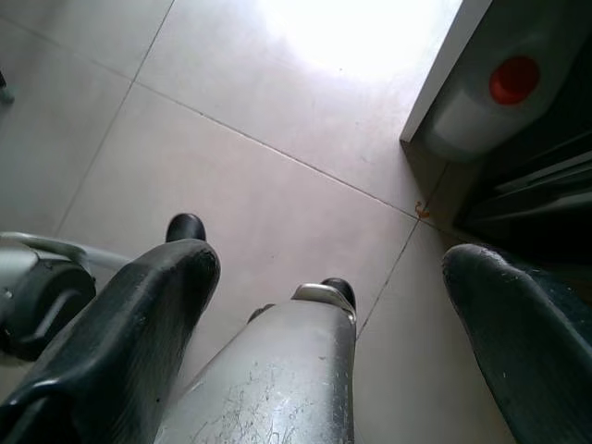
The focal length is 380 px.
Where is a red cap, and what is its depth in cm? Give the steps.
Location: (503, 93)
Endpoints: (499, 65), (528, 95)
Apparent size = √((528 − 499)² + (95 − 65)²) = 42 px
Actual size ≈ 4.8 cm
Distance from the camera = focal length × actual size ÷ apparent size = 380 × 4.8 ÷ 42 = 43.4 cm
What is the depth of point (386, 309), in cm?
64.9
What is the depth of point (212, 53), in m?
0.69
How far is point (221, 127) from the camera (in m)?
0.69
